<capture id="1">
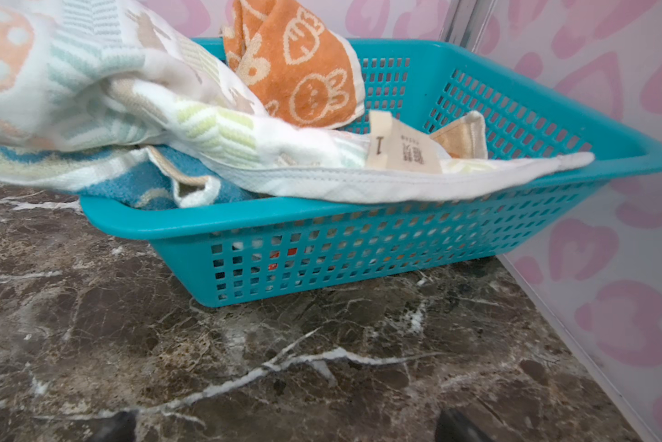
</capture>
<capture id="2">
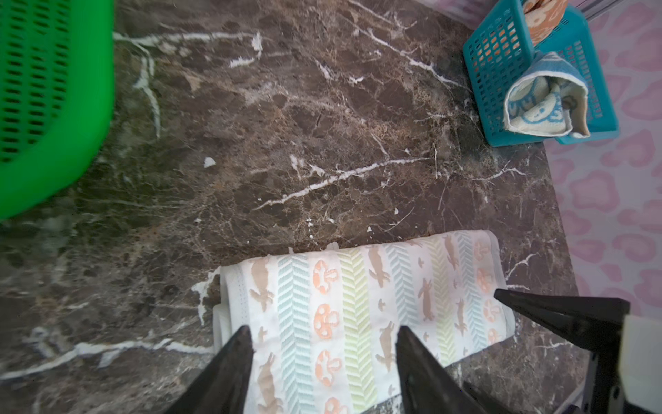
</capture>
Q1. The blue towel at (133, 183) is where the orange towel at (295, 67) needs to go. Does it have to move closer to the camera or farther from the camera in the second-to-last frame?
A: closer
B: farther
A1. A: closer

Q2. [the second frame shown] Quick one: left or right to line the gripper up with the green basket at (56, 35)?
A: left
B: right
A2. A: left

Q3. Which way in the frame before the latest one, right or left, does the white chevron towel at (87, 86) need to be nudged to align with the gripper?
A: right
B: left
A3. A: right

